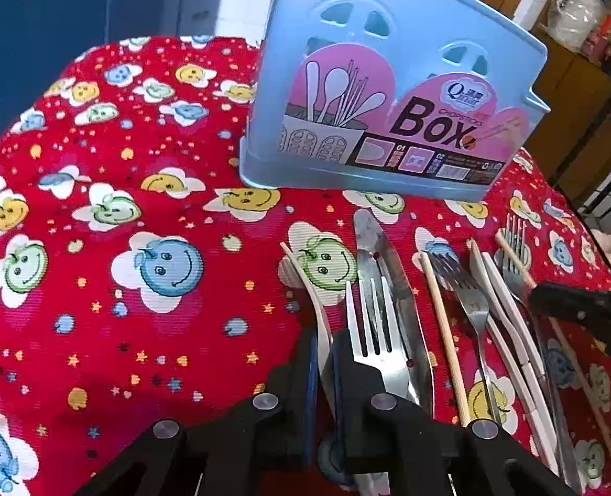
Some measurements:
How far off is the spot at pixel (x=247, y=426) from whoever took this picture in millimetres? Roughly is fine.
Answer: Approx. 65 millimeters
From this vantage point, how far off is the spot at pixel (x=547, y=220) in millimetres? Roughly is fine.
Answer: Approx. 228 millimeters
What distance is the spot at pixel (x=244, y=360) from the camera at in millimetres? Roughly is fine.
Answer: Approx. 120 millimeters
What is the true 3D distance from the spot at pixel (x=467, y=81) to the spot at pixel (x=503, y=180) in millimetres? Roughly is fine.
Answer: Approx. 197 millimeters
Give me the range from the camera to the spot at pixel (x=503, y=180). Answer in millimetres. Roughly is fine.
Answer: Approx. 285 millimeters
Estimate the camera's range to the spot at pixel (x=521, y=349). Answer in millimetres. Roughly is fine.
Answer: Approx. 143 millimeters
